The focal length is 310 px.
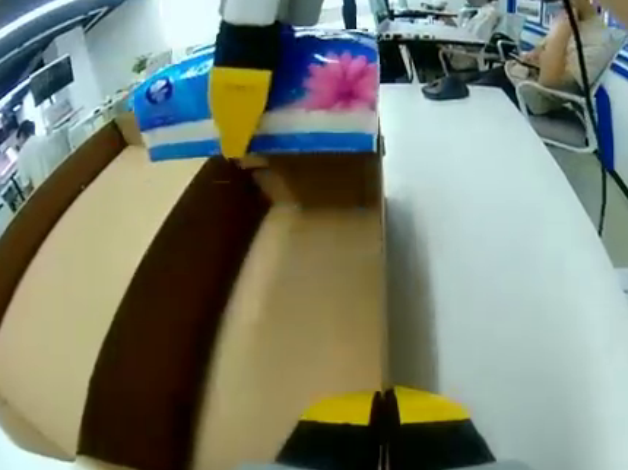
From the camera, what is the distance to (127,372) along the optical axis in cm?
13.4

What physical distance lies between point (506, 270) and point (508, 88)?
46.51 inches

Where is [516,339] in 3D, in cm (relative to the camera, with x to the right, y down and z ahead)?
(13.6, 7.2, 16.7)

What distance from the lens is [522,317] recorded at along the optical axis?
6.98 inches

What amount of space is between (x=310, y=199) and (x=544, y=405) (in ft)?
0.837

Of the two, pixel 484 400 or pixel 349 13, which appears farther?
pixel 349 13

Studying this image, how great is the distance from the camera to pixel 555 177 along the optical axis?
282mm

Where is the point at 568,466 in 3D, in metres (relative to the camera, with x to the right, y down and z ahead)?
(0.141, 0.139, 0.093)

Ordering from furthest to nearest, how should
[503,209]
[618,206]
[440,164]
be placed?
[618,206], [440,164], [503,209]

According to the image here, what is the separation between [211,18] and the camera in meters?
3.640

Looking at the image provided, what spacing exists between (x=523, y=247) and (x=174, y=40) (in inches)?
215.24

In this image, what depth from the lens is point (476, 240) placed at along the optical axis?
240 millimetres

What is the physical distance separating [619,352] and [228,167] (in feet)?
1.158

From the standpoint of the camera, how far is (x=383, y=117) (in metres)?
0.469

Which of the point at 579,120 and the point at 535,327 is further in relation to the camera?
the point at 579,120

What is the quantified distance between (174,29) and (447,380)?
5.518 meters

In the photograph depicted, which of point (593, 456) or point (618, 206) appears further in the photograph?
point (618, 206)

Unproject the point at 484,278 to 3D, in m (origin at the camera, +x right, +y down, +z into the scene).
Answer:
(0.131, 0.033, 0.211)

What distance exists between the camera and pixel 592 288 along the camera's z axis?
17.1 cm

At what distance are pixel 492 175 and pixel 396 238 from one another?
0.154 m

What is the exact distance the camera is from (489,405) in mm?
142

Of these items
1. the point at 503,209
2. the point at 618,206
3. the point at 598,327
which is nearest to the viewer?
the point at 598,327

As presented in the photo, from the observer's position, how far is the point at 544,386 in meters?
0.137
